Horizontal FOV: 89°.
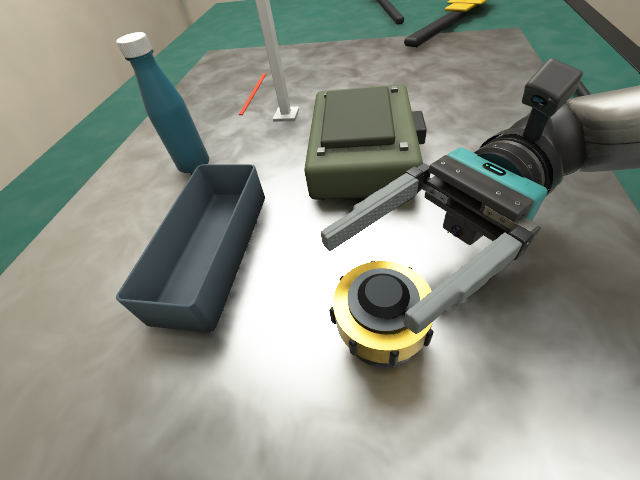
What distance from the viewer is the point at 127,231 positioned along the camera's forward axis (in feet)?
1.416

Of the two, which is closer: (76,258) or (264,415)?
(264,415)

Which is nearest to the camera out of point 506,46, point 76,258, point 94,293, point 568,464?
point 568,464

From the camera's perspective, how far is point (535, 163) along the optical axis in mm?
255

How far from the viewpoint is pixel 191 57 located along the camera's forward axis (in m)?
0.858

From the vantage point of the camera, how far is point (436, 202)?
0.294m

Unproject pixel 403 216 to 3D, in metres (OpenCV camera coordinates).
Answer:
(0.100, -0.028, 0.390)

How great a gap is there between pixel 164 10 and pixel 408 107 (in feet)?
7.346

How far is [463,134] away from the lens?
0.482m

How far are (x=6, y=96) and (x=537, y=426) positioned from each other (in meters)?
1.741

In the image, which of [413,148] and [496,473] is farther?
[413,148]

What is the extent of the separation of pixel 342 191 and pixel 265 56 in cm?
54.8

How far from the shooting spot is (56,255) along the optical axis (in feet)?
1.372

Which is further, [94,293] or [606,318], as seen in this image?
[94,293]

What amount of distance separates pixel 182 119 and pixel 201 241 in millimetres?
175

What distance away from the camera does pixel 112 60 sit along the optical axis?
5.360 ft

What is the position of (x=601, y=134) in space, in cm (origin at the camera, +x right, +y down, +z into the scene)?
(21.9, -8.2, 25.4)

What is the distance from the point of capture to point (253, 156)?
1.672ft

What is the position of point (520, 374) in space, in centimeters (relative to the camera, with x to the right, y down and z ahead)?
(16.2, 10.9, 26.4)

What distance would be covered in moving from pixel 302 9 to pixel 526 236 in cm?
108.4

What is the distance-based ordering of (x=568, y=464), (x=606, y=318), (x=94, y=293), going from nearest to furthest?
(x=568, y=464) → (x=606, y=318) → (x=94, y=293)

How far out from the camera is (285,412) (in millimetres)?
266

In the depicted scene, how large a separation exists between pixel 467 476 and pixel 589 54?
0.759 m
